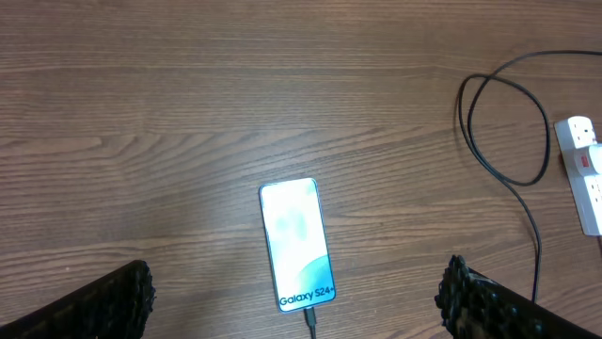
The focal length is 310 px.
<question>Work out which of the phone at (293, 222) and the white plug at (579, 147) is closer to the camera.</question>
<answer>That would be the phone.</answer>
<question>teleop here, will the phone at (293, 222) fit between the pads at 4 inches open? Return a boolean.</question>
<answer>true</answer>
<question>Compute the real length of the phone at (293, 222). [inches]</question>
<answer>Approximately 6.2 inches.</answer>
